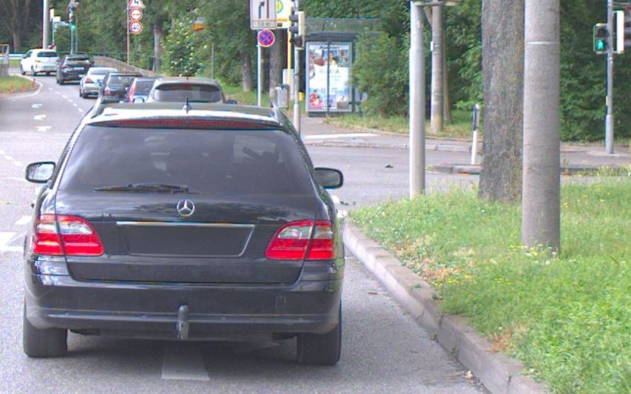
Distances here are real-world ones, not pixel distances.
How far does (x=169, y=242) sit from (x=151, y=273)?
0.61 feet

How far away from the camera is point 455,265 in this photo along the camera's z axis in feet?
63.9

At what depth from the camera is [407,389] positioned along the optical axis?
13.7 meters

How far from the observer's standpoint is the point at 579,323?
45.9ft

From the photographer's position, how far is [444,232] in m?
22.2

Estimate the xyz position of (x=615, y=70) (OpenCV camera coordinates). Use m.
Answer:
(6.75, -2.84, 57.51)

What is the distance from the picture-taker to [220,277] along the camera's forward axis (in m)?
13.0

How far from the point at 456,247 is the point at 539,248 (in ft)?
2.80

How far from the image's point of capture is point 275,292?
1298 centimetres

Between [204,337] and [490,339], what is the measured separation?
8.52ft

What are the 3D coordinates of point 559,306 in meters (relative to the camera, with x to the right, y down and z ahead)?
(1.42, 0.63, 14.87)

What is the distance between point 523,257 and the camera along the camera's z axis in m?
19.8

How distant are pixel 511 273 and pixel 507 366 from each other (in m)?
4.21

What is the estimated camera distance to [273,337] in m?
12.9

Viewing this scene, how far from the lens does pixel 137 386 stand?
43.9 ft

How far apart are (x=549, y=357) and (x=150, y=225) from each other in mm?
2210

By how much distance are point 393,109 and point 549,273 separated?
5176 centimetres

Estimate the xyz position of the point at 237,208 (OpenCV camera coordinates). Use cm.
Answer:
(-40, 6, 1294)
